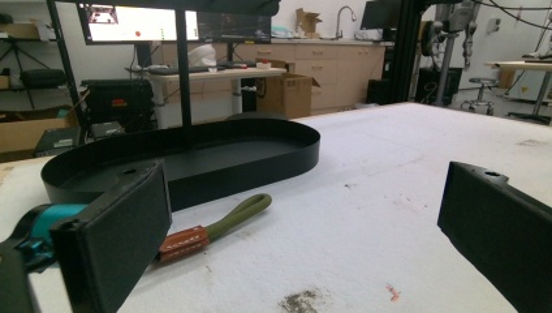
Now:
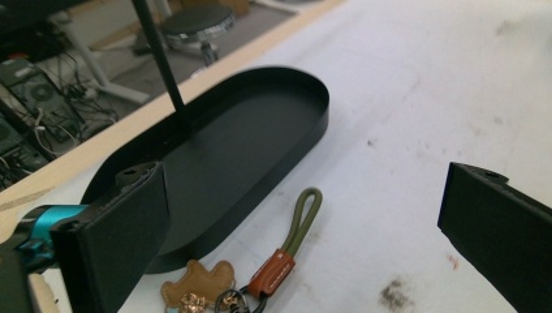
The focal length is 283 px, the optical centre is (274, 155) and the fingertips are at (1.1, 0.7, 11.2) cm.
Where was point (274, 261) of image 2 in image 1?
[186, 231]
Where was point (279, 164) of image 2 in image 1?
[242, 168]
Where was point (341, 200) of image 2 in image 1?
[292, 215]
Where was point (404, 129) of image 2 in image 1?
[388, 184]
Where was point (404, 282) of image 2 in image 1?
[320, 295]
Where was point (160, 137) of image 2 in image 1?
[161, 146]
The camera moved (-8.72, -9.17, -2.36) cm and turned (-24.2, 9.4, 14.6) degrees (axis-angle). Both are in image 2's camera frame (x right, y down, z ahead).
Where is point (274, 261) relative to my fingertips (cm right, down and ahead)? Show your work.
In image 1: (186, 231)
Lens distortion: small
Without the rotation = (186, 231) rotated by (24.2, -9.4, -14.6) degrees = (144, 138)
Disparity in x = 144 - 274 = -130 px
Pixels from centre = 144 - 274 = -130 px
Depth = (focal length * move right - pixels from centre * move ahead) / disparity = (283 * (-8.72) - (-130) * (-2.36)) / (-130) = (-2467.76 - 306.8) / (-130) = -2774.56 / (-130) = 21.3 cm
Right of the camera = (x - centre x) * depth / focal length = (274 - 274) * 21.3 / 283 = 0.0 cm
Down from the camera = (y - centre y) * depth / focal length = (261 - 155) * 21.3 / 283 = 8.0 cm
From the fingertips = (right, down, depth) - fingertips = (0.0, 8.0, 21.3) - (1.1, 0.7, 11.2) = (-1.1, 7.3, 10.1) cm
Would the fingertips close on that exact spot? no
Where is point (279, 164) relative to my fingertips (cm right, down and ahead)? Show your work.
In image 1: (242, 168)
Lens distortion: small
Without the rotation = (242, 168) rotated by (24.2, -9.4, -14.6) degrees = (178, 58)
Disparity in y = 58 - 164 = -106 px
Pixels from centre = 58 - 155 = -97 px
Depth = (focal length * move down - pixels from centre * move ahead) / disparity = (283 * (-9.17) - (-97) * (-2.36)) / (-106) = (-2595.11 - 228.92) / (-106) = -2824.03 / (-106) = 26.6 cm
Right of the camera = (x - centre x) * depth / focal length = (279 - 274) * 26.6 / 283 = 0.5 cm
Down from the camera = (y - centre y) * depth / focal length = (164 - 155) * 26.6 / 283 = 0.8 cm
From the fingertips = (right, down, depth) - fingertips = (0.5, 0.8, 26.6) - (1.1, 0.7, 11.2) = (-0.6, 0.1, 15.4) cm
Would the fingertips close on that exact spot? no
